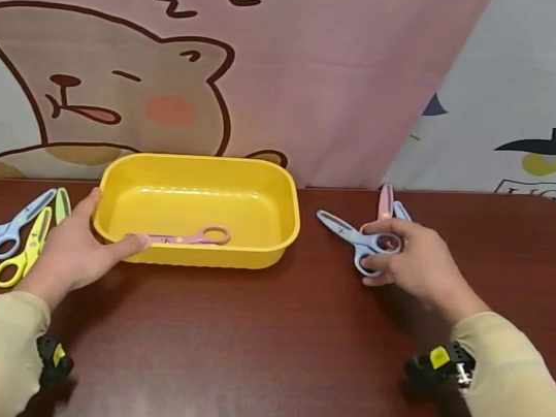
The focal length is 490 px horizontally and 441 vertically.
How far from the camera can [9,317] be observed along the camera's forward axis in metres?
0.372

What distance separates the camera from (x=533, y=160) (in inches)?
29.07

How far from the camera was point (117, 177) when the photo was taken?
605 millimetres

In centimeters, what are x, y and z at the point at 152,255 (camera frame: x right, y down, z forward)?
(-14.9, 6.2, 56.8)

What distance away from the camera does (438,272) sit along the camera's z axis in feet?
1.662

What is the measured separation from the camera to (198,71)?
1.752ft

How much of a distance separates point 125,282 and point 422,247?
32.9 centimetres

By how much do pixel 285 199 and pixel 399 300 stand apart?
0.637ft

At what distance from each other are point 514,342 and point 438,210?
0.344 metres

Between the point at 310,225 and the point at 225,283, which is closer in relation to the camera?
the point at 225,283

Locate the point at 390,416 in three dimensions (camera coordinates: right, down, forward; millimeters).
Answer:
(107, 226, 516)

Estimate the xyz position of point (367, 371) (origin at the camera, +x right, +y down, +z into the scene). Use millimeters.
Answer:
(91, 189, 543)

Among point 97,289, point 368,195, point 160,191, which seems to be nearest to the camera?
point 97,289

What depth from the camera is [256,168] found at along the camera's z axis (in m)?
0.651

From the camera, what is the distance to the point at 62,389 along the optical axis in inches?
18.35

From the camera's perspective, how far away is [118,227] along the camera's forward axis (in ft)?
1.982

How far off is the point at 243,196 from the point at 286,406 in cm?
28.3

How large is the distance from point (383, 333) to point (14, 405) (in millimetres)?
388

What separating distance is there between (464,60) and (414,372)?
37.2 centimetres

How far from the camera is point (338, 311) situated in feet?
1.933

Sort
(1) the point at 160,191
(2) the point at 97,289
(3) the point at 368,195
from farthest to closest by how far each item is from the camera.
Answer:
(3) the point at 368,195 > (1) the point at 160,191 > (2) the point at 97,289
